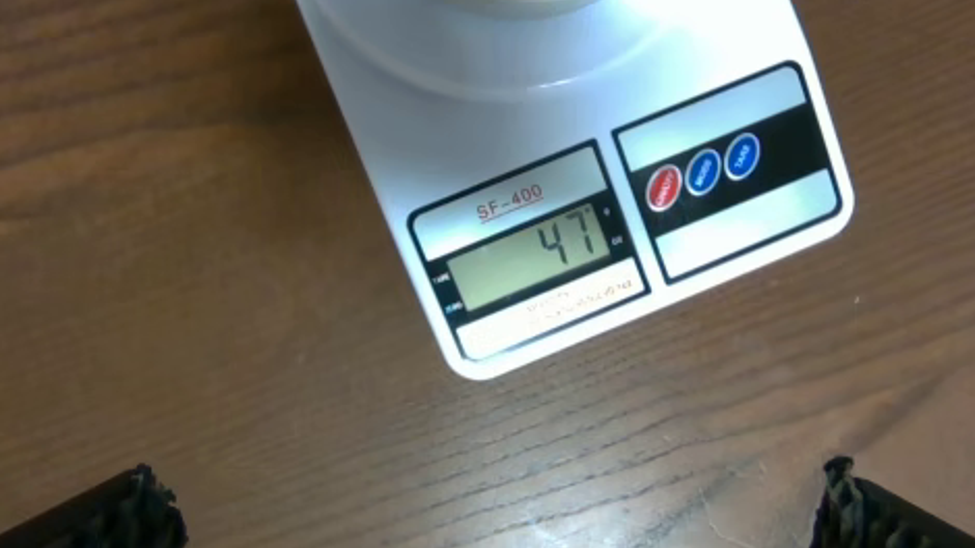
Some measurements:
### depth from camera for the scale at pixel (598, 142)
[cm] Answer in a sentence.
The distance between the lens and the scale at pixel (598, 142) is 22.2 cm.

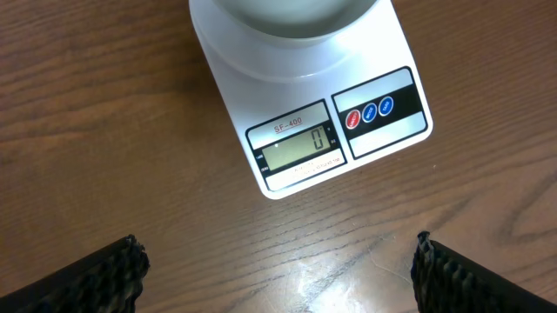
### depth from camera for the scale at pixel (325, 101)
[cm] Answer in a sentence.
The distance between the lens and the scale at pixel (325, 101) is 22.2 cm.

